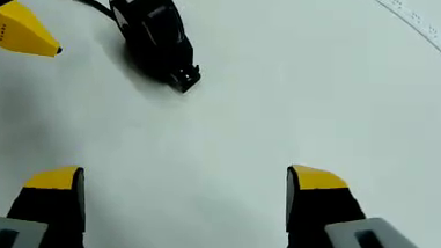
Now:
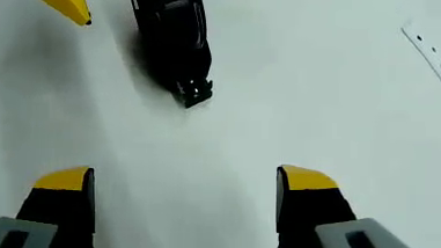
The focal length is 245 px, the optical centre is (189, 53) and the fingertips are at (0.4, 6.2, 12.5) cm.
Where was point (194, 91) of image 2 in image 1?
[186, 77]
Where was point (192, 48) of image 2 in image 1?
[175, 43]
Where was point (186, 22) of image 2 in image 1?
[167, 24]
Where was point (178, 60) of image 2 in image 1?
[165, 56]
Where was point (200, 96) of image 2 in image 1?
[192, 80]
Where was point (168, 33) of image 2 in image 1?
[154, 36]
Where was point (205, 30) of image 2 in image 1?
[182, 27]
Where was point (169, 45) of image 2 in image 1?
[157, 45]
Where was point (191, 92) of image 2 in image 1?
[184, 78]
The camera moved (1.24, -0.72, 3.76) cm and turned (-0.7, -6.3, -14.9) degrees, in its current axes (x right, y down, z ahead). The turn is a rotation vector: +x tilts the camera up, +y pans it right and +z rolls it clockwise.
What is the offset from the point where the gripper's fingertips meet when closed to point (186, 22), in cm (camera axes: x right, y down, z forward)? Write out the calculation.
In image 1: (167, 24)
Lens distortion: small
Corrected for the turn = (167, 24) rotated by (0.7, 6.3, 14.9) degrees = (202, 20)
Shift in x = 202 − 186 = 16 px
Pixels from centre = 202 − 189 = 13 px
Depth = (focal length × move right − pixels from centre × move ahead) ÷ shift = (245 × 1.24 − 13 × 3.76) ÷ 16 = (303.8 − 48.88) ÷ 16 = 254.92 ÷ 16 = 15.9 cm
Right of the camera = (x − centre x) × depth ÷ focal length = (186 − 189) × 15.9 ÷ 245 = -0.2 cm
Down from the camera = (y − centre y) × depth ÷ focal length = (22 − 53) × 15.9 ÷ 245 = -2.0 cm
From the fingertips = (right, down, depth) − fingertips = (-0.2, -2.0, 15.9) − (0.4, 6.2, 12.5) = (-0.6, -8.2, 3.4) cm
Between the fingers? no
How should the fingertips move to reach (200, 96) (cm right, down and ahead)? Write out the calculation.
In image 1: (192, 80)
Lens distortion: small
Corrected for the turn = (192, 80) rotated by (0.7, 6.3, 14.9) degrees = (212, 81)
Shift in y = 81 − 96 = -15 px
Pixels from centre = 81 − 53 = 28 px
Depth = (focal length × move down − pixels from centre × move ahead) ÷ shift = (245 × (-0.72) − 28 × 3.76) ÷ (-15) = (-176.4 − 105.28) ÷ (-15) = -281.68 ÷ (-15) = 18.8 cm
Right of the camera = (x − centre x) × depth ÷ focal length = (200 − 189) × 18.8 ÷ 245 = 0.8 cm
Down from the camera = (y − centre y) × depth ÷ focal length = (96 − 53) × 18.8 ÷ 245 = 3.3 cm
From the fingertips = (right, down, depth) − fingertips = (0.8, 3.3, 18.8) − (0.4, 6.2, 12.5) = (0.4, -2.9, 6.3) cm
Between the fingers? no
